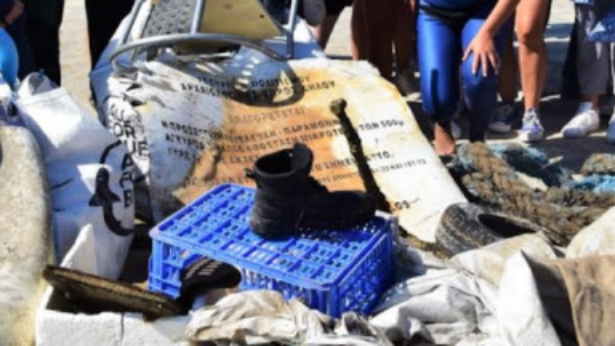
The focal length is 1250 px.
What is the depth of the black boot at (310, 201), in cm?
388.5
